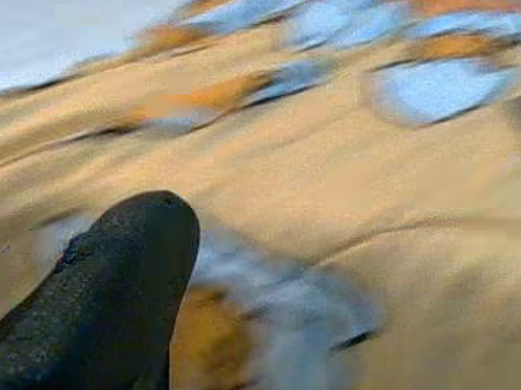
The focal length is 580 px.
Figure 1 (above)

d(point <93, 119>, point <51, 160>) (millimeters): 63
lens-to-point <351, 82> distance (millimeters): 578
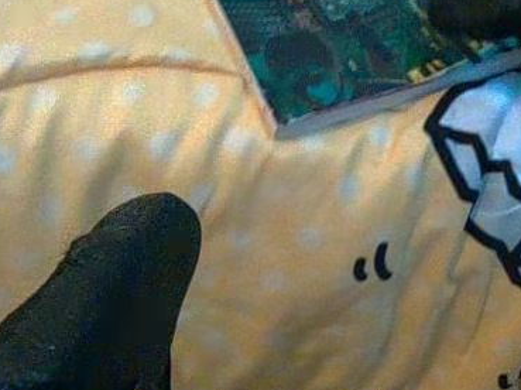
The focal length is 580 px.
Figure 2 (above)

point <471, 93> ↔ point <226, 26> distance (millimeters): 109
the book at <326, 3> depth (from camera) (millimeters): 253
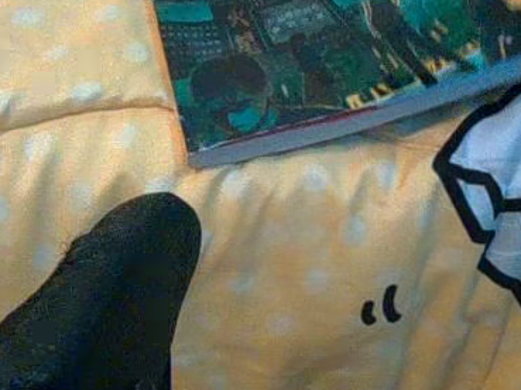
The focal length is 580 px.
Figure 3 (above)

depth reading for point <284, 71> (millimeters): 231
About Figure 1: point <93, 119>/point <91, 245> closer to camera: point <91, 245>
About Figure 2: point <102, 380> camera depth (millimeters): 68
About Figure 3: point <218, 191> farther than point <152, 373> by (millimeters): 140
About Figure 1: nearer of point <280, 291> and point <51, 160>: point <280, 291>
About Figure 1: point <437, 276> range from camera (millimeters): 378
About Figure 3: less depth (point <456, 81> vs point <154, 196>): point <154, 196>
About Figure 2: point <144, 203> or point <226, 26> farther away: point <226, 26>
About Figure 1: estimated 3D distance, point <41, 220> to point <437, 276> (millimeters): 374
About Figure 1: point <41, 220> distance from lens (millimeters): 566
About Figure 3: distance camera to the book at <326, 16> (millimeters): 244
